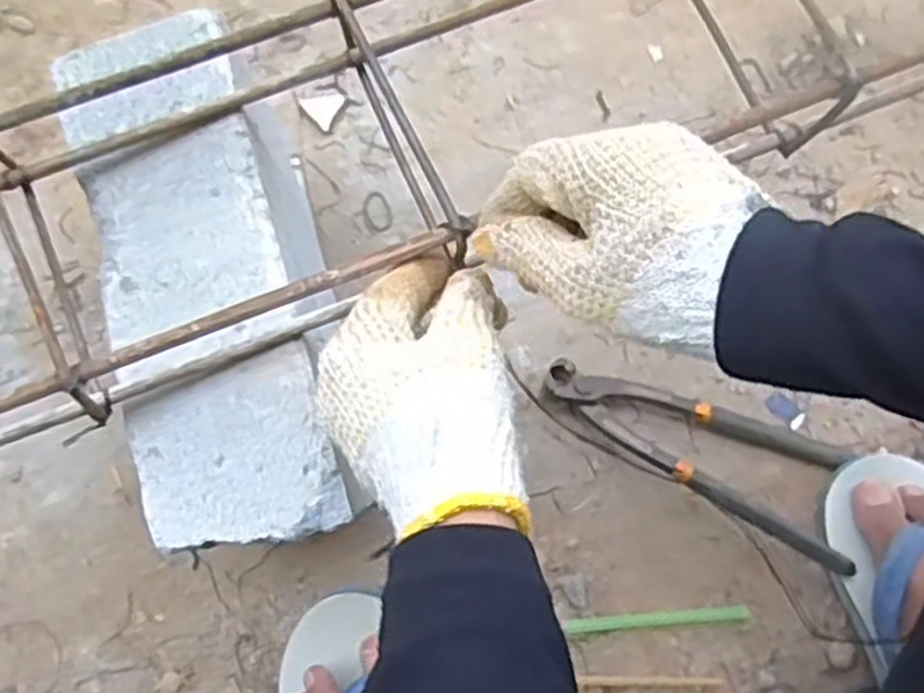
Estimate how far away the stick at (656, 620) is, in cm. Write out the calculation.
Endpoints: (562, 629), (749, 612)
Actual size ≈ 12.1 cm
Size in pixels = √((749 − 562)² + (629 − 612)²) = 188 px
Focal length ≈ 890 px
Depth = focal length × actual size ÷ size in pixels = 890 × 12.1 ÷ 188 = 57.3 cm
